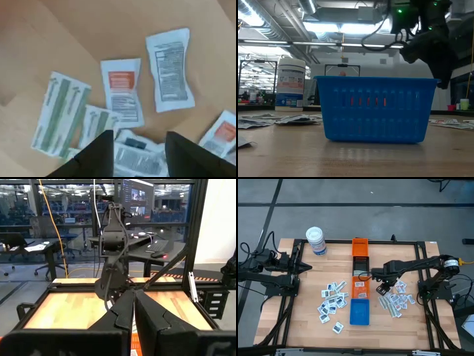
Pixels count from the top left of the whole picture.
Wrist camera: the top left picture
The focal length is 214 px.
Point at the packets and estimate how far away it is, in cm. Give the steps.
Position in the image: (122, 90)
Edges: (104, 94), (136, 92)
Apparent size = sqrt((136 - 104)^2 + (94 - 92)^2) = 32 px
Physical size: about 2.6 cm
Depth = focal length * physical size / apparent size = 214 * 2.6 / 32 = 17.4 cm
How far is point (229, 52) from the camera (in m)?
0.15
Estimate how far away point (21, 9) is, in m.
0.15
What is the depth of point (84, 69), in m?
0.17
